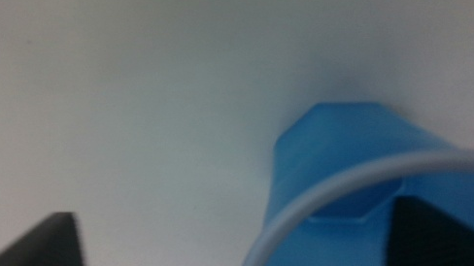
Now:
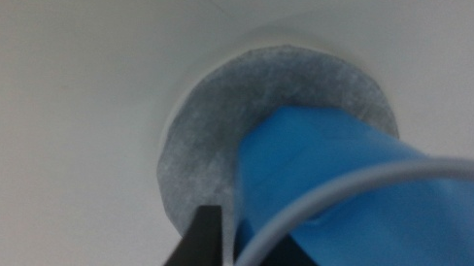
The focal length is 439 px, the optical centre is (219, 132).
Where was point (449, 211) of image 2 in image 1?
out of view
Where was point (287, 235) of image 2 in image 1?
on the gripper
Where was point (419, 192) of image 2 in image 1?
out of view
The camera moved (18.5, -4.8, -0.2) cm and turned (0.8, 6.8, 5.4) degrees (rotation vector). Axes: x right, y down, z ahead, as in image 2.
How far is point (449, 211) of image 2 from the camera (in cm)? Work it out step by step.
Same point in image 1: out of view, so can't triangulate
Depth by eye ≈ 17.3 cm
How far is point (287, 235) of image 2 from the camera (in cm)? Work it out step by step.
Same point in image 1: it moves with the camera, so can't triangulate
Depth by eye ≈ 9.4 cm
